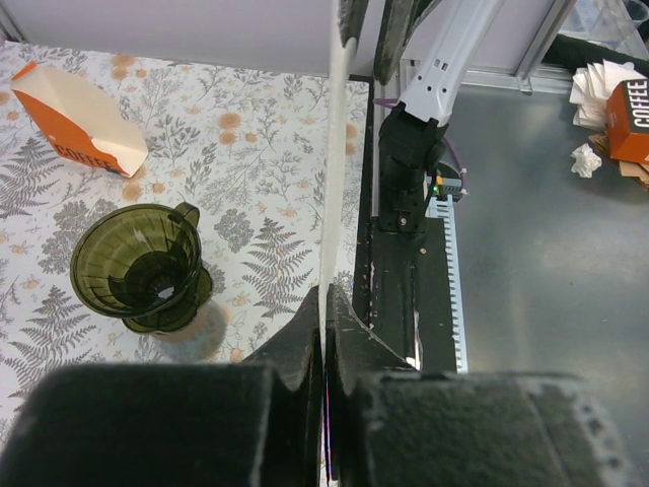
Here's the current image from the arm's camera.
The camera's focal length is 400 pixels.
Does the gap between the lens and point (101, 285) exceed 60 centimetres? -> No
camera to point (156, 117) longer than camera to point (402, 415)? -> Yes
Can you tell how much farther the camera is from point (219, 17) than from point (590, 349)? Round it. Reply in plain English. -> Measured from the camera, point (219, 17) sits behind point (590, 349) by 21 centimetres.
